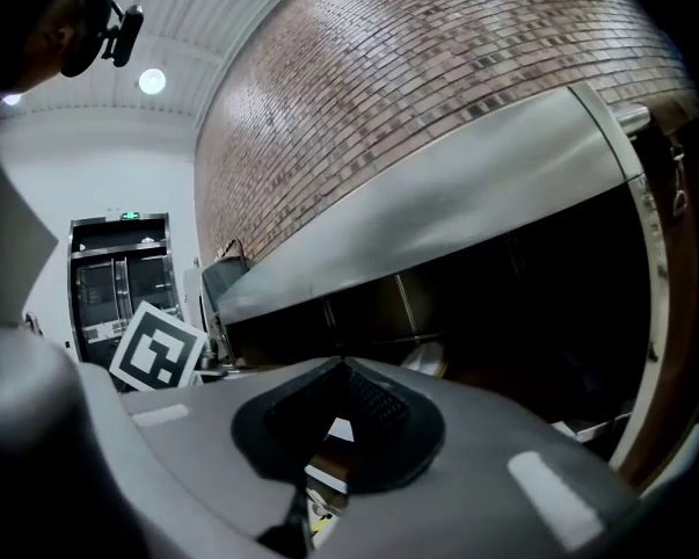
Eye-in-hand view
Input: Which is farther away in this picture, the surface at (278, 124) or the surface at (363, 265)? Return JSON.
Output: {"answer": "surface at (278, 124)"}
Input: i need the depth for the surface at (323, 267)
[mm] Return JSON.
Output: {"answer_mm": 177}
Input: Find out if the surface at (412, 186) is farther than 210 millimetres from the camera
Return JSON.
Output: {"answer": false}
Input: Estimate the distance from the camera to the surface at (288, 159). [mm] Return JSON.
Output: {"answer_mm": 900}
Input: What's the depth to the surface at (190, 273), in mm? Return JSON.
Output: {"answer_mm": 1836}
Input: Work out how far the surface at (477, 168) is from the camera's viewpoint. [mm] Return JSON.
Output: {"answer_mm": 89}
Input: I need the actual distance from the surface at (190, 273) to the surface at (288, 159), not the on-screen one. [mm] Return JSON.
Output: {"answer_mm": 2067}
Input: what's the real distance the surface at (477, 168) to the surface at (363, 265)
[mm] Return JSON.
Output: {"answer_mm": 113}
